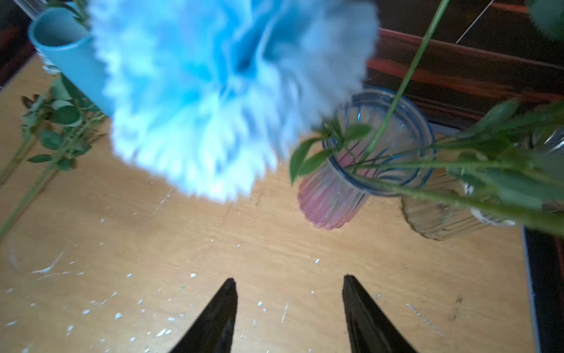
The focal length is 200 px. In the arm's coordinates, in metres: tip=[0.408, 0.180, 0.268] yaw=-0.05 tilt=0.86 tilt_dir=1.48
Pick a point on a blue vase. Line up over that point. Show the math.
Blue vase: pixel (57, 34)
Going straight down, the gripper lands at: (279, 270)
Gap right in the picture ≈ -0.253 m
Gap up in the picture ≈ 0.227 m
Picture right, in the arm's axes = (cos(yaw), sin(yaw)) = (cos(-0.05), sin(-0.05)) = (0.999, -0.050)
Picture up, in the arm's axes = (-sin(yaw), cos(yaw)) = (0.050, 0.999)
Move = gap right × picture right + gap up × picture up = -0.253 × (0.999, -0.050) + 0.227 × (0.050, 0.999) = (-0.241, 0.239) m
Goal = tip + move = (0.408, 0.180) + (-0.241, 0.239) = (0.167, 0.419) m
Length of the move = √((-0.241)² + 0.239²) = 0.339 m
Lined up already (within 0.02 m)? 0.339 ≥ 0.02, so no
